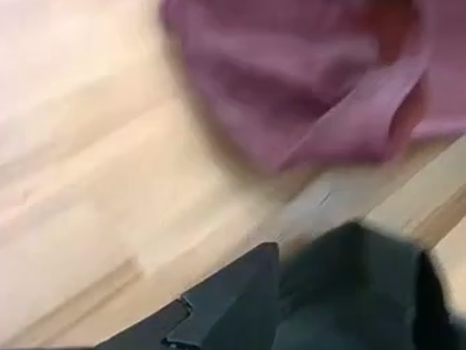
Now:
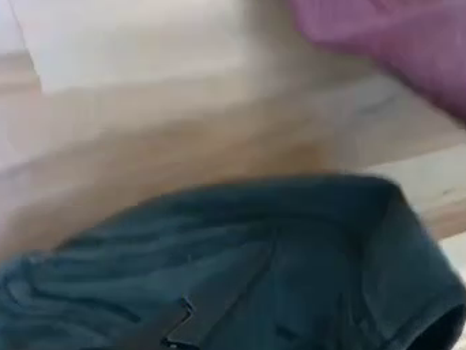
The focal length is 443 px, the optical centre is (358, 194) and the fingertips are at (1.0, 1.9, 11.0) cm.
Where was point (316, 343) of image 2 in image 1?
out of view
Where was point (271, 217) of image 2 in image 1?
[304, 283]
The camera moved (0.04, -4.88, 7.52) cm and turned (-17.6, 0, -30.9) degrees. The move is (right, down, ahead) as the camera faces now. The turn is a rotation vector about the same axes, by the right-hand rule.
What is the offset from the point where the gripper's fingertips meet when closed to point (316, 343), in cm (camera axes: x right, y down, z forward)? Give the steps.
Same point in image 1: out of view, so can't triangulate
Estimated depth ≈ 18.7 cm
Right of the camera = (x - centre x) × depth / focal length = (316 - 358) × 18.7 / 443 = -1.8 cm
Down from the camera = (y - centre y) × depth / focal length = (343 - 194) × 18.7 / 443 = 6.3 cm
Offset = (right, down, depth) - fingertips = (-1.8, 6.3, 18.7) - (1.0, 1.9, 11.0) = (-2.8, 4.4, 7.7) cm
Between the fingers? no
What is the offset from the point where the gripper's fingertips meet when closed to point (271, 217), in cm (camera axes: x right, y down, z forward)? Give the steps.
Same point in image 1: (304, 283)
Lens distortion: small
Corrected for the turn = (304, 283) rotated by (17.6, 0, 30.9) degrees = (302, 112)
Shift in y = 112 - 217 = -105 px
Pixels from centre = 112 - 194 = -82 px
Depth = (focal length × move down - pixels from centre × move ahead) / shift = (443 × (-4.88) - (-82) × 7.52) / (-105) = (-2161.84 - (-616.64)) / (-105) = -1545.2 / (-105) = 14.7 cm
Right of the camera = (x - centre x) × depth / focal length = (271 - 358) × 14.7 / 443 = -2.9 cm
Down from the camera = (y - centre y) × depth / focal length = (217 - 194) × 14.7 / 443 = 0.8 cm
Offset = (right, down, depth) - fingertips = (-2.9, 0.8, 14.7) - (1.0, 1.9, 11.0) = (-3.9, -1.1, 3.7) cm
Between the fingers? no
